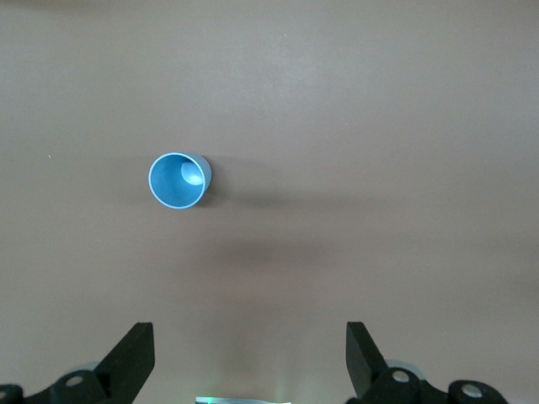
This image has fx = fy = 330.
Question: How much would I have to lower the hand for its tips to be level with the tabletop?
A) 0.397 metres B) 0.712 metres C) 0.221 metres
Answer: A

